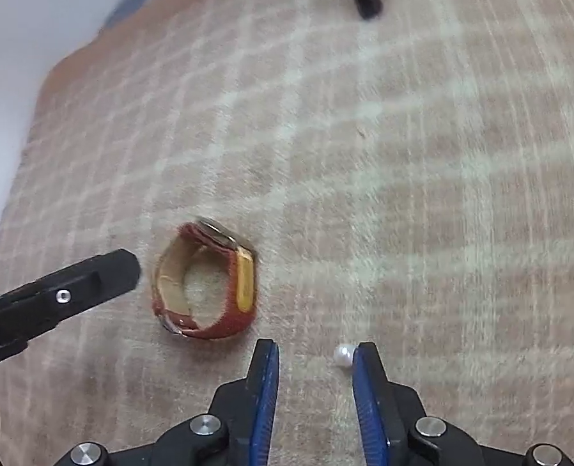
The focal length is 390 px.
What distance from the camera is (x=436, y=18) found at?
182mm

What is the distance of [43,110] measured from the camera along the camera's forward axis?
0.469m

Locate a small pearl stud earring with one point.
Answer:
[343, 355]

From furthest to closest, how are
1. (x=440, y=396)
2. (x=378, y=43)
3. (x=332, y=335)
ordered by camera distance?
1. (x=378, y=43)
2. (x=332, y=335)
3. (x=440, y=396)

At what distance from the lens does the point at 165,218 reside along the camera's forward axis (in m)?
0.229

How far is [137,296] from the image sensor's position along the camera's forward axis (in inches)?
8.63

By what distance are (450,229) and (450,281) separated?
0.020m

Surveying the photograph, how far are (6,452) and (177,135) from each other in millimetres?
336

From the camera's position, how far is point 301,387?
149 millimetres

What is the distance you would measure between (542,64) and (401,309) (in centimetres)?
13.0

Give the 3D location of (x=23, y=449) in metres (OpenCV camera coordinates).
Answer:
(-0.230, 0.182, 0.244)

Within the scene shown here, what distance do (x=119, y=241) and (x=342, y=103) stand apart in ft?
0.547

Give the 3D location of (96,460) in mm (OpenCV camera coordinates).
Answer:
(-39, 45, 62)

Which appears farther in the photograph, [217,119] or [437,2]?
[217,119]

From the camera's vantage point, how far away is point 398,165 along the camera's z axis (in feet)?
0.533

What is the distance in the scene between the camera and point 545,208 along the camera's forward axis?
12.3 centimetres

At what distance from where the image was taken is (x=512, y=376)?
0.110 meters

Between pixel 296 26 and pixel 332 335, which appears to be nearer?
pixel 332 335
